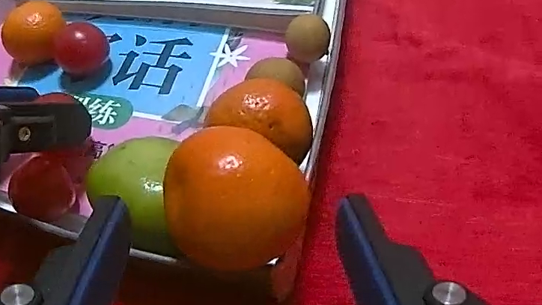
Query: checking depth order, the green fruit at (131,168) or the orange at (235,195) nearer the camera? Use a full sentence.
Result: From the camera's viewpoint, the closer of the green fruit at (131,168) and the orange at (235,195) is the orange.
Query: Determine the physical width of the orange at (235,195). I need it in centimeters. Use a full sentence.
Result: The true width of the orange at (235,195) is 4.0 cm.
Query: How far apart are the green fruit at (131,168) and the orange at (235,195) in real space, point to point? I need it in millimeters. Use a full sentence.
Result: The green fruit at (131,168) and the orange at (235,195) are 55 mm apart.
